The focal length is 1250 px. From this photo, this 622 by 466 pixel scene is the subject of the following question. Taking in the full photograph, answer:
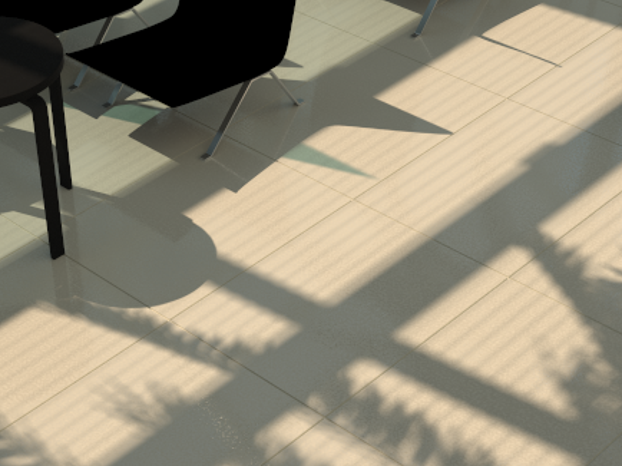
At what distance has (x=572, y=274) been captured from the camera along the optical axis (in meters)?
5.36

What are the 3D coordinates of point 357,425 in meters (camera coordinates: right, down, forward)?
(0.18, 0.69, 4.59)

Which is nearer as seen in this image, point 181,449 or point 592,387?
point 181,449

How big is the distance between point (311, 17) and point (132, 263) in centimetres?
228

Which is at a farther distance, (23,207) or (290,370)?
(23,207)

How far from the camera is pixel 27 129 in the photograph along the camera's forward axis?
20.3 feet

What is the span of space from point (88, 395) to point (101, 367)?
0.53ft

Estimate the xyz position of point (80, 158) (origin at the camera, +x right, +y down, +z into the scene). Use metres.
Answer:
(-1.07, -0.35, 5.98)

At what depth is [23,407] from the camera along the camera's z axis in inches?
181

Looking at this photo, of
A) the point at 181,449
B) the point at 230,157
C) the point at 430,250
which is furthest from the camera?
the point at 230,157

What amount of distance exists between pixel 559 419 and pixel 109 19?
3.17m

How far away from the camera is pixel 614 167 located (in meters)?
6.01

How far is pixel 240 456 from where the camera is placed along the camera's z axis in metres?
4.44

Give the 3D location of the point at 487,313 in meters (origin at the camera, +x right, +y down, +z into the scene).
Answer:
(0.70, 0.33, 5.14)

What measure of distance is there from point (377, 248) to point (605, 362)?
3.55 feet

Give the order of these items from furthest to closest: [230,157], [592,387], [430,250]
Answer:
[230,157] > [430,250] > [592,387]

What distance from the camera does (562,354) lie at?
4.95 meters

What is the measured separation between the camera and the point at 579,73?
21.9 feet

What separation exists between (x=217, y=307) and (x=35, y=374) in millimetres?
807

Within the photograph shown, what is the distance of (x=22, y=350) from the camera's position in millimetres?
4863

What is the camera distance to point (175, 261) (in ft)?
17.6

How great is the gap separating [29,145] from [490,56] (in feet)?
7.78

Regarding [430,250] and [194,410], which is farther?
[430,250]
